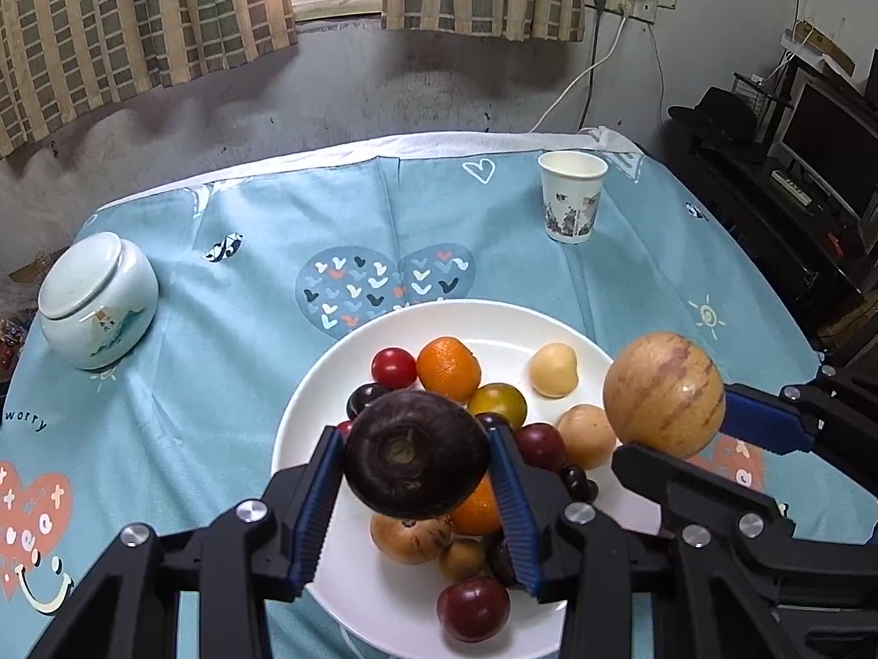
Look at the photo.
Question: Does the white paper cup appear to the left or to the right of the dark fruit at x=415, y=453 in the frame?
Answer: right

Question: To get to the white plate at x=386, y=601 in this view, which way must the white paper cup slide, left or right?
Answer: left

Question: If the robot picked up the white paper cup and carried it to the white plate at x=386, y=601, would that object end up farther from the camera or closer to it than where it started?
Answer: closer

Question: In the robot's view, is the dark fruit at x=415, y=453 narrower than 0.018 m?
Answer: no

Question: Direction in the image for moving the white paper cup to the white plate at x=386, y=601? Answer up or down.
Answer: down

